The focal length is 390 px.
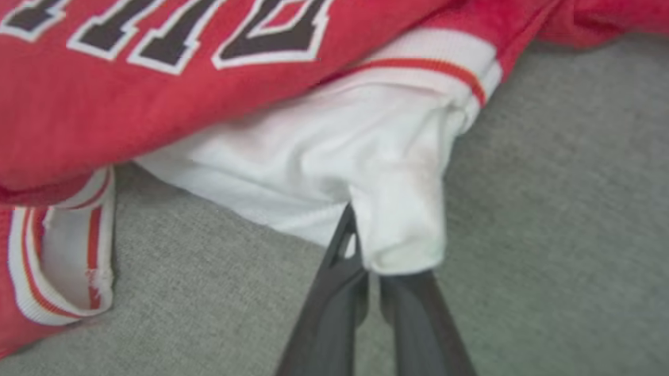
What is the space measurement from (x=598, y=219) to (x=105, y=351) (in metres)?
0.173

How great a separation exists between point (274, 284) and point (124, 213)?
2.42 inches

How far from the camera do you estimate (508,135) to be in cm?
11.8

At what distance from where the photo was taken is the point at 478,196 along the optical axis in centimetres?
11.8

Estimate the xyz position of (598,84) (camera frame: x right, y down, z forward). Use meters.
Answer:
(0.084, -0.033, 0.115)

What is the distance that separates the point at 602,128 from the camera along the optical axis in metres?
0.113

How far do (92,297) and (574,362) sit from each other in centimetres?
16.0

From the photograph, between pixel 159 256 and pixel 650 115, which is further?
pixel 159 256

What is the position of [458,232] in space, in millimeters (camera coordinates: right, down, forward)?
(39, 14, 118)

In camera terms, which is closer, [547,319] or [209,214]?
[547,319]

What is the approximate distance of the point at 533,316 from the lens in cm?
11.3

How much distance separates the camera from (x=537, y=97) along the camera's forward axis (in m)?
0.118

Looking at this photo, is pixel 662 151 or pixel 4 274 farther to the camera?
pixel 4 274

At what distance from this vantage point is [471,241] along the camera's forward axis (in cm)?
11.7

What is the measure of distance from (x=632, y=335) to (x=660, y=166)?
5.2 cm

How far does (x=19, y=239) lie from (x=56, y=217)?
1.3cm

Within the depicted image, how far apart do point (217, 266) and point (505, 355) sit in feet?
0.317

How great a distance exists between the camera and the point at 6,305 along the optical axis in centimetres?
14.0

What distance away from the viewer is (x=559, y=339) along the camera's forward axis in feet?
0.363

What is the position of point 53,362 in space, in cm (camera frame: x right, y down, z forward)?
(-10.5, 6.6, 15.0)

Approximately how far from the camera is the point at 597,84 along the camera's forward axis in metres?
0.115
